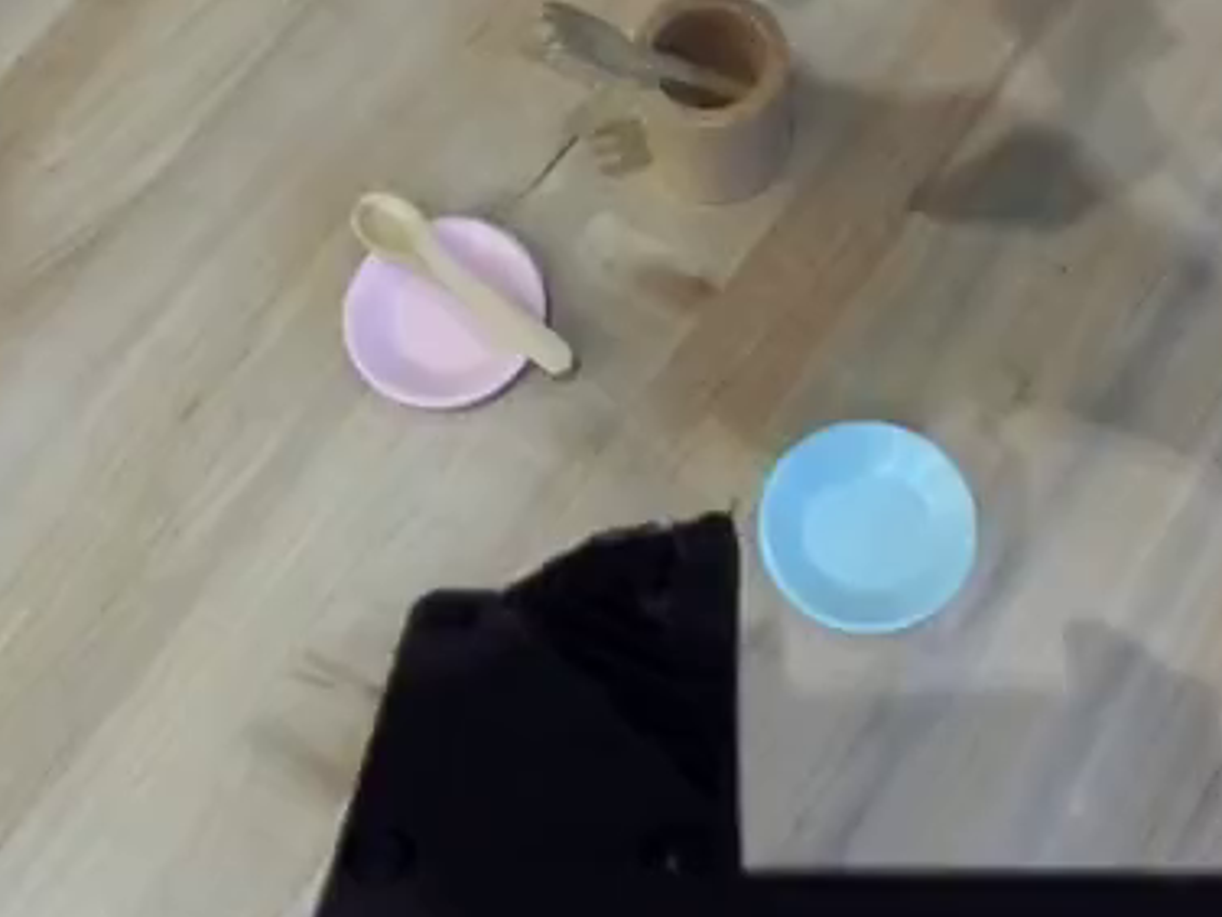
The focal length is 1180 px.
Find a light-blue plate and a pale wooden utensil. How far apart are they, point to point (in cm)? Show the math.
Light-blue plate: at (869, 499), depth: about 43.9 cm
Pale wooden utensil: at (394, 229), depth: about 46.7 cm
Gap in the image plane: about 21.2 cm
Depth gap = 46.7 - 43.9 = 2.8 cm
Total distance = sqrt(gap in the image plane^2 + depth gap^2) = sqrt(21.2^2 + 2.8^2) = 21.4 cm
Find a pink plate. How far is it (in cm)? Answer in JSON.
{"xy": [420, 352], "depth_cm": 46.4}
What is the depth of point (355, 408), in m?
0.463
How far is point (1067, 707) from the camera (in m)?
0.420
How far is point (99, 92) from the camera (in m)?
0.508
